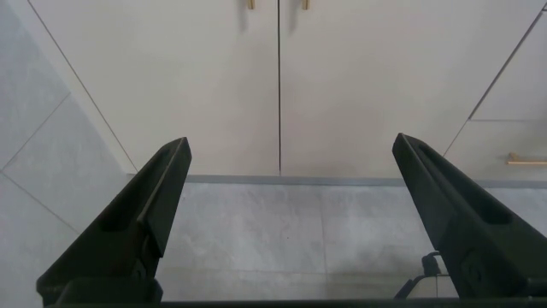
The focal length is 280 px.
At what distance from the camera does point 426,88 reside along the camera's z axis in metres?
0.54

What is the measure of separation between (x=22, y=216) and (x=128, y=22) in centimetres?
37.6

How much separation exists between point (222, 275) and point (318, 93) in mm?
483

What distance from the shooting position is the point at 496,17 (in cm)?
43.5

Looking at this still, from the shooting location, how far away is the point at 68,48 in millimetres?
492

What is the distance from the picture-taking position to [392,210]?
2.594 feet

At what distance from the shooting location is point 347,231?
2.449ft

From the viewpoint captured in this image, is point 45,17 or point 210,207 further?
point 210,207

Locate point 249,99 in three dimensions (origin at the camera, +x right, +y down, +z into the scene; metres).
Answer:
(-0.046, -0.116, 0.567)

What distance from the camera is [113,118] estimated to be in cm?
61.0

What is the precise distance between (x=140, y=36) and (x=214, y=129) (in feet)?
0.77

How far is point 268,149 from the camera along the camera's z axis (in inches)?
26.69

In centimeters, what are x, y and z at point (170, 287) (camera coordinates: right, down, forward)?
(-24.1, 31.3, 65.9)

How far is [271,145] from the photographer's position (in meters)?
0.67

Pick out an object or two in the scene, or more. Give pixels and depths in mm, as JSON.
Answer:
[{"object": "closed cupboard doors", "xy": [214, 85], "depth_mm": 544}]

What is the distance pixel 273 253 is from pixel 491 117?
589mm

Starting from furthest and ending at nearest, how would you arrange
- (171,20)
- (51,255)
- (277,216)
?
1. (277,216)
2. (51,255)
3. (171,20)

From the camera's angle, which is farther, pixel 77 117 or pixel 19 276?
pixel 77 117
